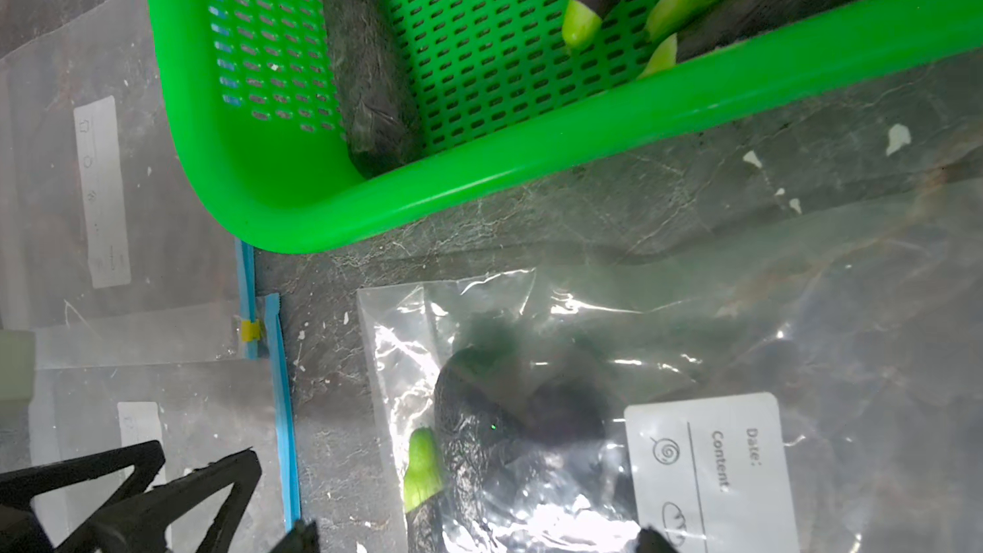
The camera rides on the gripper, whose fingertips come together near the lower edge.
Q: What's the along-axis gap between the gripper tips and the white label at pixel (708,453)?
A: 62mm.
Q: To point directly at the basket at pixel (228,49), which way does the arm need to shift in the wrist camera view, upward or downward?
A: Up.
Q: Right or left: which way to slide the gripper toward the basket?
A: Left.
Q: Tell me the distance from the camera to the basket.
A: 190mm.
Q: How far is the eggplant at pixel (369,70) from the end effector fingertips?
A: 199mm.
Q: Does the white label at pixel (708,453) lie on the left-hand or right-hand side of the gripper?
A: Right.
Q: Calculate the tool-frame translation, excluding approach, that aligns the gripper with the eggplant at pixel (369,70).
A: 55mm to the left, 83mm up.
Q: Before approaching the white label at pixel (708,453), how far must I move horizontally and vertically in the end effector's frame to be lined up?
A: 84mm to the right, 35mm down.
